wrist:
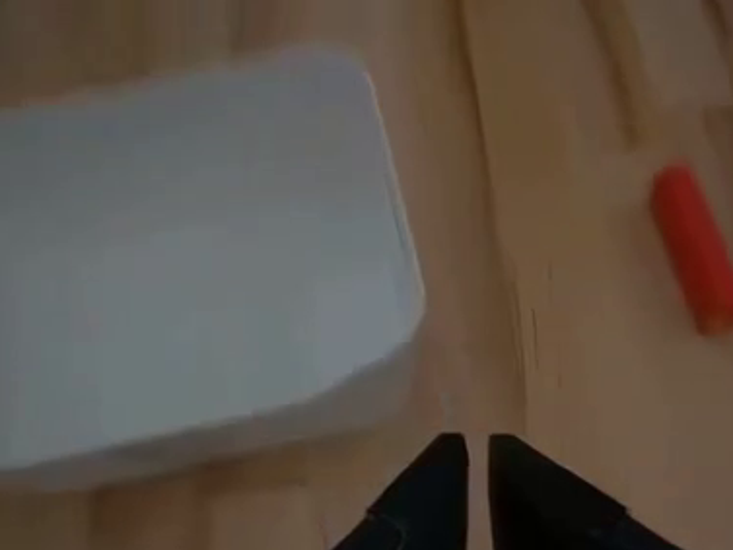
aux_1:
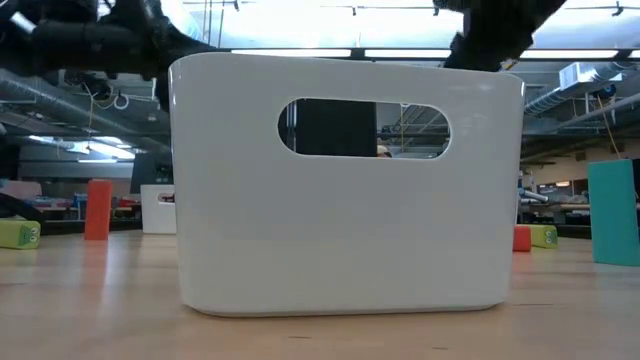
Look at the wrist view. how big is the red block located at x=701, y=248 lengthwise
3.1 in
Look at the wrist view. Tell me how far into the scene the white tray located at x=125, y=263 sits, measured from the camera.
11.9 in
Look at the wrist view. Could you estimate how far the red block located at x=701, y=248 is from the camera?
10.7 in
